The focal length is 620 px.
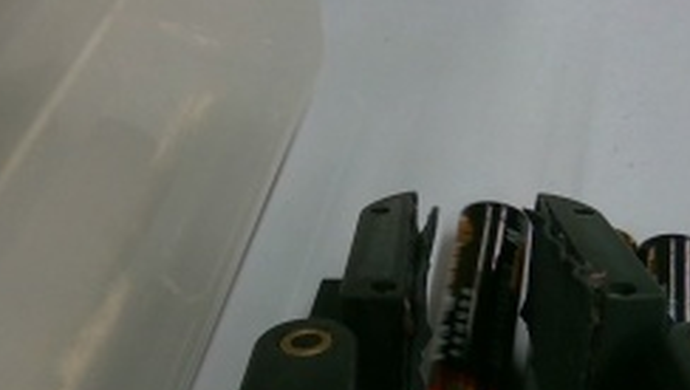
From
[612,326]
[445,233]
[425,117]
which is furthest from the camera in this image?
[425,117]

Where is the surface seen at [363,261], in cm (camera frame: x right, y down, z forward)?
(0.3, 0.9, 8.1)

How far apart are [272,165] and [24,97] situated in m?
0.07

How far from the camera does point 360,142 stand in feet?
0.46

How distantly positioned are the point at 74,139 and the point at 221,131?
0.110 feet

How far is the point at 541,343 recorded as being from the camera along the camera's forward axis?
0.08 metres

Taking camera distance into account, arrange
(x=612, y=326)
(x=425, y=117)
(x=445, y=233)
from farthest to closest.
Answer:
(x=425, y=117) > (x=445, y=233) > (x=612, y=326)

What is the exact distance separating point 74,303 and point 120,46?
3.00 inches

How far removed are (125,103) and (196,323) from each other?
6.1cm

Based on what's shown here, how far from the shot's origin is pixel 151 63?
0.523 feet

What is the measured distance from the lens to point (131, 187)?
0.461ft

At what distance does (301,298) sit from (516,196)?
0.05 meters

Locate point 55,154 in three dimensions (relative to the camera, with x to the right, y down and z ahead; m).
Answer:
(-0.065, -0.009, 0.147)

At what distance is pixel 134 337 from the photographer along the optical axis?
0.358 feet

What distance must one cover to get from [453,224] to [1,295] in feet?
0.28

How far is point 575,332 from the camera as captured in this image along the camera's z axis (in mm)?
72

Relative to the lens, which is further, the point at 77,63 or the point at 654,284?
the point at 77,63

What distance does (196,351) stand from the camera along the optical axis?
0.12 meters

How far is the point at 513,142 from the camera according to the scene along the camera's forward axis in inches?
5.34

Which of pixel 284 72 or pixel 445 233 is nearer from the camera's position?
pixel 445 233

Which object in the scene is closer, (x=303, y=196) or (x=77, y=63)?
(x=303, y=196)

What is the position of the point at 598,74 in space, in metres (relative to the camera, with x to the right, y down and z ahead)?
(0.061, -0.029, 0.144)

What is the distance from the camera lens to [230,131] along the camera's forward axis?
14.5 cm
